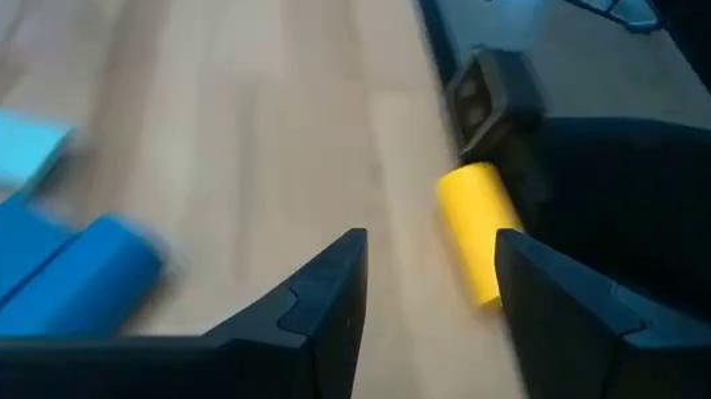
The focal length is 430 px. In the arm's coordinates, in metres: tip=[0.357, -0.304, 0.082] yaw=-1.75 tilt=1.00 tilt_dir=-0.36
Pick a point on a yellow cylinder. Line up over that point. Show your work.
Yellow cylinder: at (471, 227)
Where the gripper would land: (359, 340)
Gap right in the picture ~ 0.043 m
Gap up in the picture ~ 0.044 m
Picture right, in the arm's axes = (cos(yaw), sin(yaw)) = (cos(-1.75), sin(-1.75)) = (-0.178, -0.984)
Picture up, in the arm's axes = (-sin(yaw), cos(yaw)) = (0.984, -0.178)
Move = gap right * picture right + gap up * picture up = 0.043 * (-0.178, -0.984) + 0.044 * (0.984, -0.178) = (0.036, -0.050) m
New position = tip + move = (0.357, -0.304) + (0.036, -0.050) = (0.393, -0.354) m
Distance to move = sqrt(0.036**2 + (-0.050)**2) = 0.062 m
Lined up already (within 0.02 m)? 0.062 >= 0.02, so no
